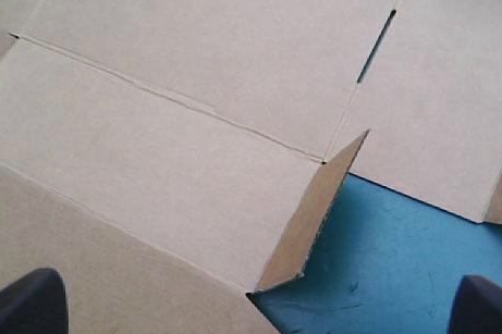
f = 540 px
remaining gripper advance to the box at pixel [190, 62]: 30 cm
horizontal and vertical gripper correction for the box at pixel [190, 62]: Left 5 cm, then up 1 cm
